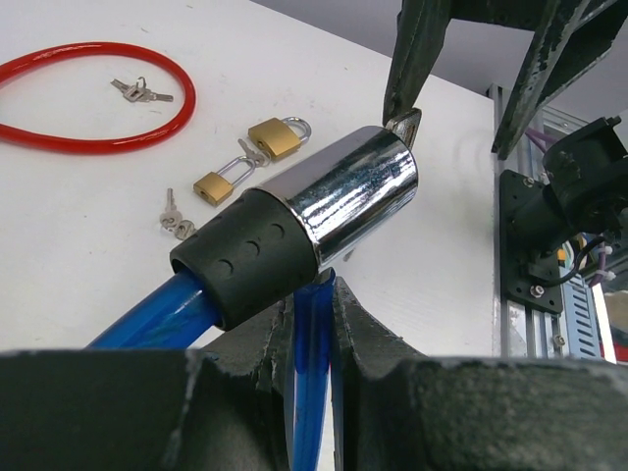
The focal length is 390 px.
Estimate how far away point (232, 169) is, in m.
0.407
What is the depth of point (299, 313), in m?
0.116
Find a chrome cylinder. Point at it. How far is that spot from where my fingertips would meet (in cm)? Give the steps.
Where the fingertips would meet: pixel (314, 286), depth ≈ 14.9 cm
Chrome cylinder: pixel (354, 183), depth ≈ 9.0 cm
Forward = object depth − fingertip depth = 9.0 − 14.9 = -5.9 cm
Right of the fingertips ≈ 0.9 cm
Down from the fingertips ≈ -3.1 cm
Total distance = √(forward² + right² + down²) = √((-5.9)² + 0.9² + (-3.1)²) = 6.7 cm
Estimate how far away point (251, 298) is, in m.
0.079
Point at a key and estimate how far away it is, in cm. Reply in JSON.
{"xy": [171, 218], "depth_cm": 35.8}
